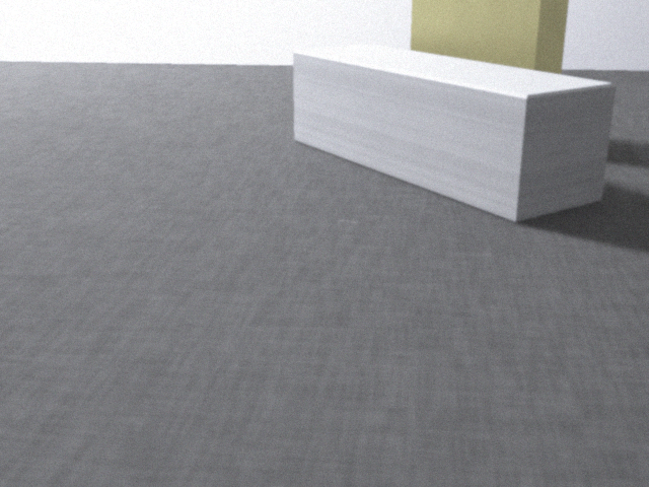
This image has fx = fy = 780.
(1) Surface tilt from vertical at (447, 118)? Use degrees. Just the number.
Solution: 0
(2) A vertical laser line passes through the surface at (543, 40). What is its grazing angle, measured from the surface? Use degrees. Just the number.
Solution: 0
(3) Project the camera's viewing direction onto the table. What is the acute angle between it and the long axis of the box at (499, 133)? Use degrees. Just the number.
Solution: 33
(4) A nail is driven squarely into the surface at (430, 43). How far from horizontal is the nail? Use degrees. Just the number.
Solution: 0
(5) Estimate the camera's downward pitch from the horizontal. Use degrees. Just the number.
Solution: 21
